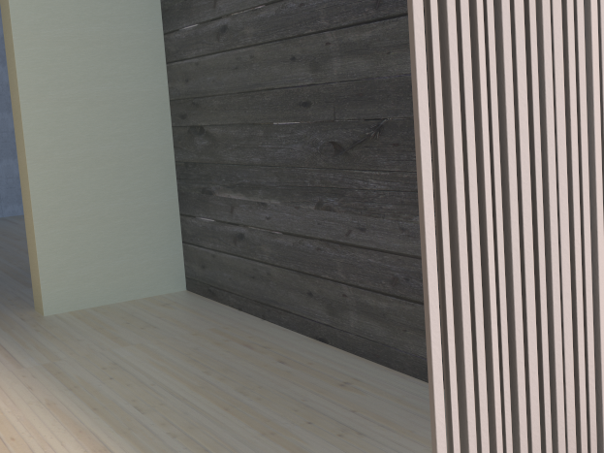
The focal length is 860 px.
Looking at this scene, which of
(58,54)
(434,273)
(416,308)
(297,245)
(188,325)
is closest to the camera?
(434,273)

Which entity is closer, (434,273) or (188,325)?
(434,273)

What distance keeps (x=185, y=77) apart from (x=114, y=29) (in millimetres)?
466

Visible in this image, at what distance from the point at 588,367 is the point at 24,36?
12.0ft

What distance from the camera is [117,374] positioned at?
346 cm

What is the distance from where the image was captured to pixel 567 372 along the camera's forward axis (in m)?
1.52

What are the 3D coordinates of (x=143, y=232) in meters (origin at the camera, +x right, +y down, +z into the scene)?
(-0.87, 0.03, 4.81)

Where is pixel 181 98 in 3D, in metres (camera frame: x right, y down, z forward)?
(-0.64, -0.69, 4.66)

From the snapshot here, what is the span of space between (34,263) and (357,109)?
2.23 metres

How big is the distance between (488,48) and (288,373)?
2.13 metres

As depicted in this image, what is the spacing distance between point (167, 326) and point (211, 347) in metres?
0.50

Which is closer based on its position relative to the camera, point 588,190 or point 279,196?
point 588,190

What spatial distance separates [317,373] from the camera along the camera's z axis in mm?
3255

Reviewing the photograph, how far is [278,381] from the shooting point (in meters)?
3.20

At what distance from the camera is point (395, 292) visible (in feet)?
10.3

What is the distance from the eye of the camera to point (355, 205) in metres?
3.30

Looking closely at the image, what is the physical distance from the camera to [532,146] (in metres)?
1.44

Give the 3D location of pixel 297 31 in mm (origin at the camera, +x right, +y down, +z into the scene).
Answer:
(-19, -798, 3512)

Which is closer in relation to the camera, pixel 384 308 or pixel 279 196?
pixel 384 308

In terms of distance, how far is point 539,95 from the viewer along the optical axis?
1.46m

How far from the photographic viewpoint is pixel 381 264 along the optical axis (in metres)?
3.20

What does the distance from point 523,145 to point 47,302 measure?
364 centimetres

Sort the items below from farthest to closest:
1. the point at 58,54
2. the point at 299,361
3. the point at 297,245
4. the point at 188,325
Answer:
1. the point at 58,54
2. the point at 188,325
3. the point at 297,245
4. the point at 299,361
